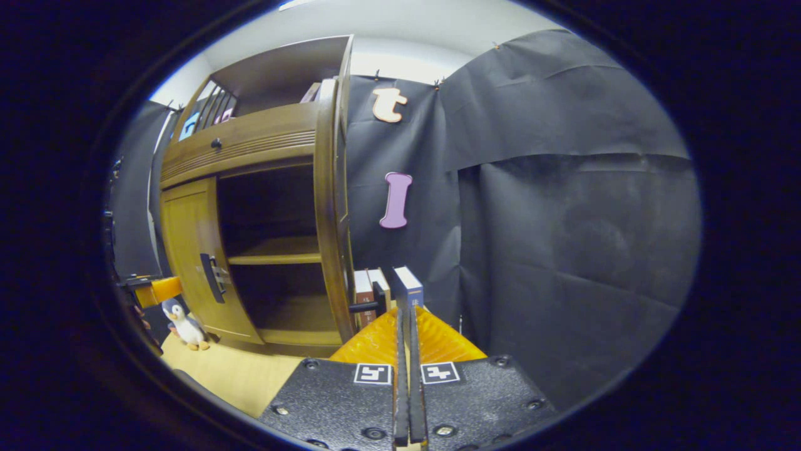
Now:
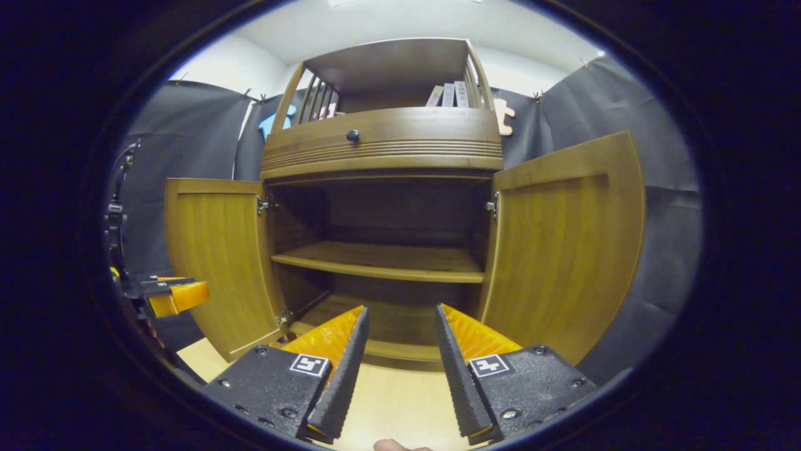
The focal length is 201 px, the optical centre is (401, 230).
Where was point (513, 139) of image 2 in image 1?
[401, 125]
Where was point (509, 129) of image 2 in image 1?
[398, 116]
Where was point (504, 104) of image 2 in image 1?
[396, 93]
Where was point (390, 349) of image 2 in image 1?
[281, 337]
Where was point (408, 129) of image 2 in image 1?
[258, 130]
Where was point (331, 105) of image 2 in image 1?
[228, 110]
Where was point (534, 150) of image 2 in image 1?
[425, 134]
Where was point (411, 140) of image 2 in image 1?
[256, 139]
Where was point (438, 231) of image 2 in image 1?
[311, 220]
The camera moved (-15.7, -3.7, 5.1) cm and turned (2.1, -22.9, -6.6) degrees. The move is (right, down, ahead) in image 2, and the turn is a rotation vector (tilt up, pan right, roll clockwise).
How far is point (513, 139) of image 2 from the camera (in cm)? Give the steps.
In image 1: (401, 125)
Lens distortion: too large to triangulate
Estimated depth ≈ 88.4 cm
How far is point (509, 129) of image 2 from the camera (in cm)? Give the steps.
In image 1: (398, 116)
Lens distortion: too large to triangulate
Estimated depth ≈ 88.1 cm
